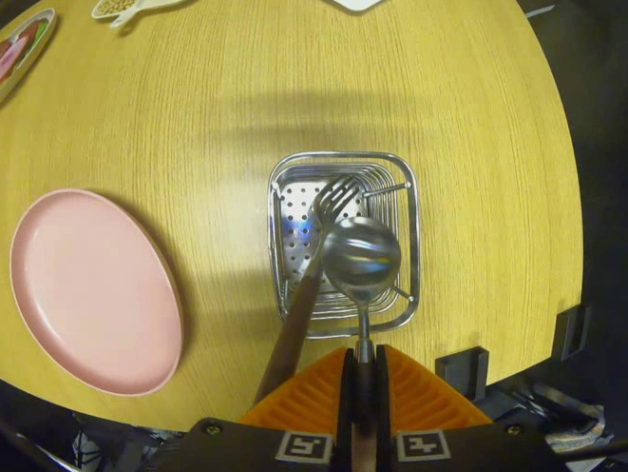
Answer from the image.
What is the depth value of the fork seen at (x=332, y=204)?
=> 24.5 cm.
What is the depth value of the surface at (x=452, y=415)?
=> 7.5 cm.
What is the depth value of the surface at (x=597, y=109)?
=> 37.3 cm.
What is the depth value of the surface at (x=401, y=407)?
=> 8.6 cm.
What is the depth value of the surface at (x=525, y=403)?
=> 87.4 cm.
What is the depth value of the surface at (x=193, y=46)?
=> 23.3 cm.
